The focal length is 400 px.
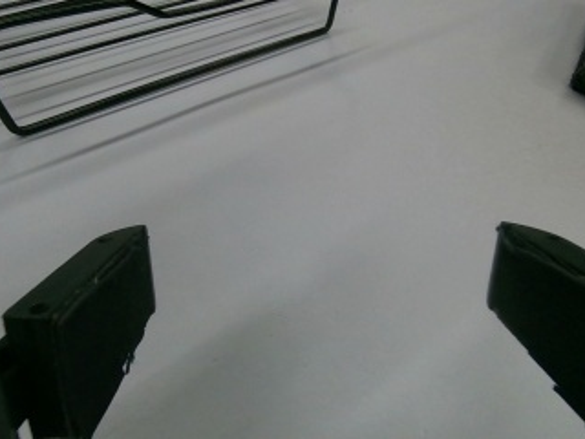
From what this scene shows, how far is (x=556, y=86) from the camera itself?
0.844 ft

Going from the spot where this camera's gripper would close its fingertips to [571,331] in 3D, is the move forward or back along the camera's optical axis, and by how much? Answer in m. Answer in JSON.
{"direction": "back", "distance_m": 0.041}

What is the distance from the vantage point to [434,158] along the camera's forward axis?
20.6 centimetres

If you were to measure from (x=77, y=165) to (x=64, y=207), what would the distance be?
2.5 centimetres

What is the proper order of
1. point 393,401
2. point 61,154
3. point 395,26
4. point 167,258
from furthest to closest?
point 395,26 > point 61,154 > point 167,258 > point 393,401

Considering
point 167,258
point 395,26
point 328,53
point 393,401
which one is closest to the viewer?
point 393,401

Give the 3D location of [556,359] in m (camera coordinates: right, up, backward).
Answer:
(0.050, -0.027, -0.076)

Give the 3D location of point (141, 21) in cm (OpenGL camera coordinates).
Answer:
(-9.9, 13.0, -25.5)

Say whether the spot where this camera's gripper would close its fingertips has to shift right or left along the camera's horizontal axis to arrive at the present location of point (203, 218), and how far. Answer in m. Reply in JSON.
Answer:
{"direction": "left", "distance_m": 0.044}

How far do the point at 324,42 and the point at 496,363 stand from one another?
0.211m

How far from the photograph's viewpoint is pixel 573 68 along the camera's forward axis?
272mm

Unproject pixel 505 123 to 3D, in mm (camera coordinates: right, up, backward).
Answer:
(121, 55, -229)

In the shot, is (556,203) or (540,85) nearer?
(556,203)

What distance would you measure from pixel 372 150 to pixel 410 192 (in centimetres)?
3.1

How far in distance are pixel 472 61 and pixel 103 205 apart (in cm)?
24.4

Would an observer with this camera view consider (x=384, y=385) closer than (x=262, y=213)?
Yes

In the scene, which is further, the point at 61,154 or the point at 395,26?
the point at 395,26

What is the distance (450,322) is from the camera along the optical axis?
15.2 centimetres

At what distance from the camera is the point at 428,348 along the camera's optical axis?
0.146 metres

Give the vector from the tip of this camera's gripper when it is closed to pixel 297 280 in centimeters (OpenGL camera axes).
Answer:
(-0.4, -1.7, -4.3)

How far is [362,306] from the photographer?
0.501ft

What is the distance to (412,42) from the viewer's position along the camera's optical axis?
272mm

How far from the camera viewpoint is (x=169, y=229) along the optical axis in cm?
16.4

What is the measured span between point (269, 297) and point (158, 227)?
0.056m

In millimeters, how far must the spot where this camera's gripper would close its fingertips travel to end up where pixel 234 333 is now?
51

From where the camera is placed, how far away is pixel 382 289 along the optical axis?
0.158 metres

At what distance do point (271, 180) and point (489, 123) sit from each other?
5.24 inches
